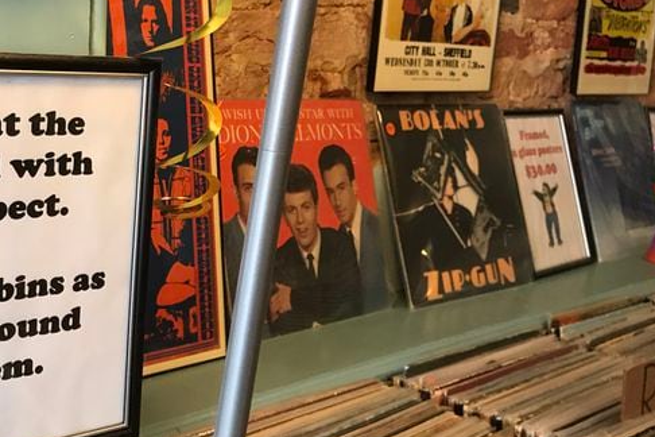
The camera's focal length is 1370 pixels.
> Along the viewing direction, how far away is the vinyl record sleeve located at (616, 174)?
269 centimeters
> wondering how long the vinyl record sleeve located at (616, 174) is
30 centimeters
